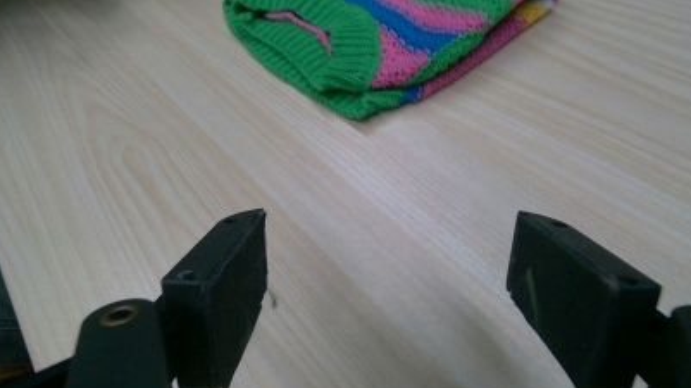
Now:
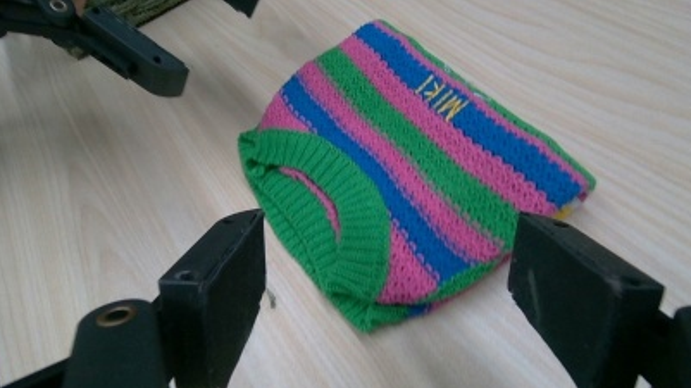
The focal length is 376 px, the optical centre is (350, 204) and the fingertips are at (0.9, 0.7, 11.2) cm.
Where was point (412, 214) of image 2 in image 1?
[399, 18]
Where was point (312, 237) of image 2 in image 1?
[304, 58]
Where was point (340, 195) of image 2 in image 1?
[330, 21]
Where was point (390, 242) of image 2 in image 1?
[380, 40]
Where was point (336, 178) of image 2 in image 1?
[326, 9]
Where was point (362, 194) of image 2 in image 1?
[350, 14]
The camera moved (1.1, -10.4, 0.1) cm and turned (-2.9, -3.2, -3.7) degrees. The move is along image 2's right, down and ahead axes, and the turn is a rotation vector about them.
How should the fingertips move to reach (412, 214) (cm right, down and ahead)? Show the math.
Same point in image 1: (399, 18)
Lens distortion: small
With the camera's turn undone = (399, 18) rotated by (2.9, 3.2, 3.7) degrees = (435, -4)
Disparity in y = -4 − 214 = -218 px
Pixels from centre = -4 − 204 = -208 px
Depth = (focal length × move down − pixels from centre × move ahead) / disparity = (376 × (-10.4) − (-208) × 0.1) / (-218) = (-3910.4 − (-20.8)) / (-218) = -3889.6 / (-218) = 17.8 cm
Right of the camera = (x − centre x) × depth / focal length = (412 − 350) × 17.8 / 376 = 2.9 cm
Down from the camera = (y − centre y) × depth / focal length = (214 − 204) × 17.8 / 376 = 0.5 cm
Offset = (right, down, depth) − fingertips = (2.9, 0.5, 17.8) − (0.9, 0.7, 11.2) = (2.0, -0.2, 6.6) cm
Would closing now pinch that exact spot? no
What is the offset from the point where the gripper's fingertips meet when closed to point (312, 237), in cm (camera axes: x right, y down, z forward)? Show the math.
Same point in image 1: (304, 58)
Lens distortion: small
With the camera's turn undone = (304, 58) rotated by (2.9, 3.2, 3.7) degrees = (335, 34)
Disparity in y = 34 − 237 = -203 px
Pixels from centre = 34 − 204 = -170 px
Depth = (focal length × move down − pixels from centre × move ahead) / disparity = (376 × (-10.4) − (-170) × 0.1) / (-203) = (-3910.4 − (-17)) / (-203) = -3893.4 / (-203) = 19.2 cm
Right of the camera = (x − centre x) × depth / focal length = (312 − 350) × 19.2 / 376 = -1.9 cm
Down from the camera = (y − centre y) × depth / focal length = (237 − 204) × 19.2 / 376 = 1.7 cm
Offset = (right, down, depth) − fingertips = (-1.9, 1.7, 19.2) − (0.9, 0.7, 11.2) = (-2.8, 1.0, 8.0) cm
Would closing now pinch that exact spot? no
